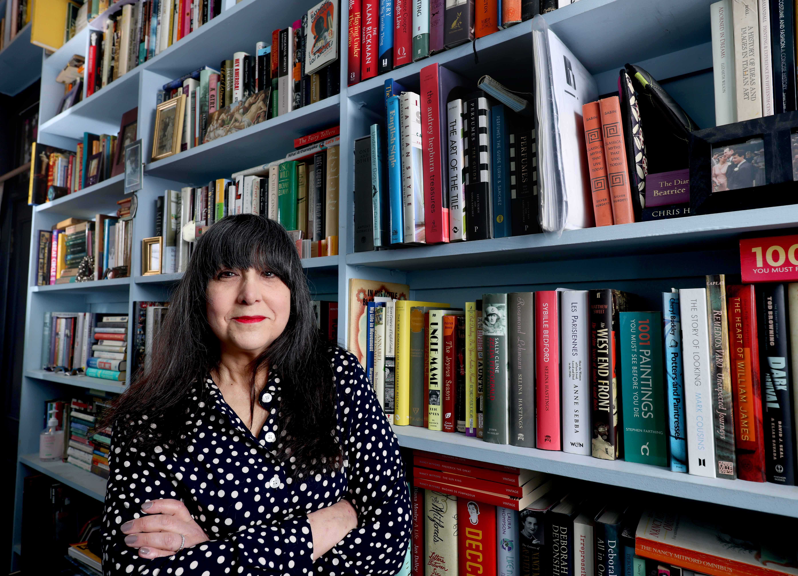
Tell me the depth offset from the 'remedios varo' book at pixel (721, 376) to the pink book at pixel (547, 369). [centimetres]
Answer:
11.7 centimeters
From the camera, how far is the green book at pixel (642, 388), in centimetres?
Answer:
75.7 centimeters
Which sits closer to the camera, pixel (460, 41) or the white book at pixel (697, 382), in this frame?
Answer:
the white book at pixel (697, 382)
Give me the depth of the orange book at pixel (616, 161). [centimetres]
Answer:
79.2 centimeters
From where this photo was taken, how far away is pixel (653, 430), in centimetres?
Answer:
74.6 centimeters
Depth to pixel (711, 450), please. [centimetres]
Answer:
69.7 centimeters
